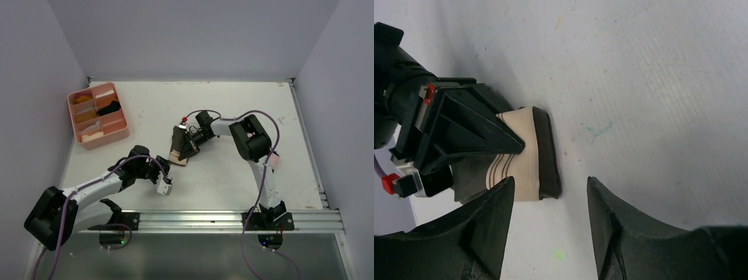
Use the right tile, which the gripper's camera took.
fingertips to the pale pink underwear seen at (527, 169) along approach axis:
3 cm
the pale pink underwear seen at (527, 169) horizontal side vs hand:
left
